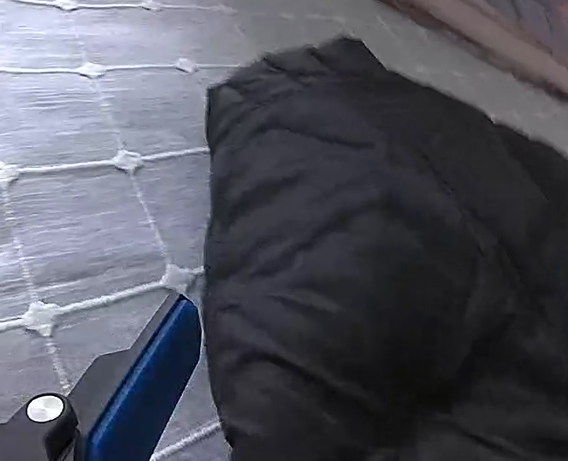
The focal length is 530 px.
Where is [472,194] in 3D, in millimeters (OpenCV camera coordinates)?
(88, -16, 236)

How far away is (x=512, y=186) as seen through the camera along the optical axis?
24.8 centimetres

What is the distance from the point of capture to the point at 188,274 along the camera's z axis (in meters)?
0.247

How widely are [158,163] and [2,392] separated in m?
0.148

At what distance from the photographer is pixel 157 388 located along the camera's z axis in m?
0.096

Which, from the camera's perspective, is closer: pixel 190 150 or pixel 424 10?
pixel 190 150

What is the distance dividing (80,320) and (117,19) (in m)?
0.212

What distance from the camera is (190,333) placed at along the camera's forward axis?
11.2 cm

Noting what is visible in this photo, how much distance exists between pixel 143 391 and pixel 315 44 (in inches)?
15.56

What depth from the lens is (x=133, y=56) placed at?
311 millimetres

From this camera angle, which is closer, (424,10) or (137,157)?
(137,157)

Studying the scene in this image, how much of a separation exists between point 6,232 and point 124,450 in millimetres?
158

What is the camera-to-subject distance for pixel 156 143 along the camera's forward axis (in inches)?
11.13

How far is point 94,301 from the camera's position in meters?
0.214

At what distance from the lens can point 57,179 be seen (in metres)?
0.236

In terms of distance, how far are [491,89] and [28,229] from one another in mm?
556

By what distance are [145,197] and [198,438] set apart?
11.9 cm

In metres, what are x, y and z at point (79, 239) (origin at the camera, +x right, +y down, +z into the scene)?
(-0.093, 0.006, 0.226)

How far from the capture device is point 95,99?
10.86 inches

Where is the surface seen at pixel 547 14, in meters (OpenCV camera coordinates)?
(0.372, -0.308, 0.644)
